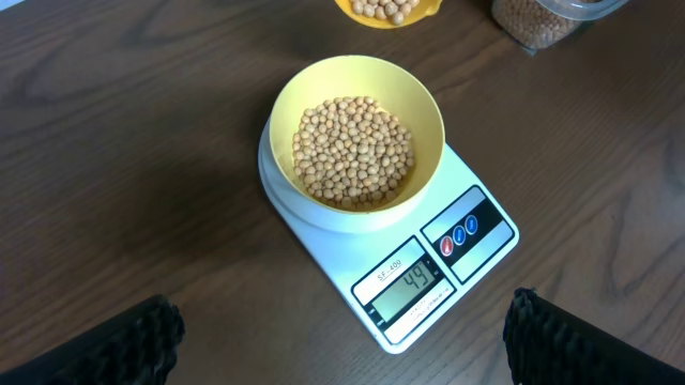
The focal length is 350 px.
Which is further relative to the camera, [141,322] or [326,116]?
[326,116]

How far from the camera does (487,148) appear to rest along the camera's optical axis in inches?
13.25

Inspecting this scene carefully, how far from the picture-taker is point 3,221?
0.275 m

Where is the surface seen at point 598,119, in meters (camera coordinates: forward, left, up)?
(0.360, -0.266, 0.077)

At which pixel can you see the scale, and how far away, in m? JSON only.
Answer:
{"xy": [341, 266], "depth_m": 0.265}

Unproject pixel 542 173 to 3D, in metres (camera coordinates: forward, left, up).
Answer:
(0.333, -0.190, 0.018)

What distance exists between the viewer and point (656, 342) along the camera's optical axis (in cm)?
29.0

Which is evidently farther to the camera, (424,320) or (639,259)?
(639,259)

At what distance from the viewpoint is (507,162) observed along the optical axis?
333 mm

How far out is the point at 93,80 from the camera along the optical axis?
0.322 meters

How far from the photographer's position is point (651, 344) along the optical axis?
290 millimetres

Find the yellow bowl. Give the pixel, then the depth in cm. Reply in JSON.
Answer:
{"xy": [425, 107], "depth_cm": 25.3}

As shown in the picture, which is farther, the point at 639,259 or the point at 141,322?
the point at 639,259

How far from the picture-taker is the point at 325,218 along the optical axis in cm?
25.8

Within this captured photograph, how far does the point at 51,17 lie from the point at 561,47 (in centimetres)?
53.6

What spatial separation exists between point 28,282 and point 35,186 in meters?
0.079

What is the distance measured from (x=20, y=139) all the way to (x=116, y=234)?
0.414ft

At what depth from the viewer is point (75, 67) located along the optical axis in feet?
1.066

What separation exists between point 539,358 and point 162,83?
359 mm
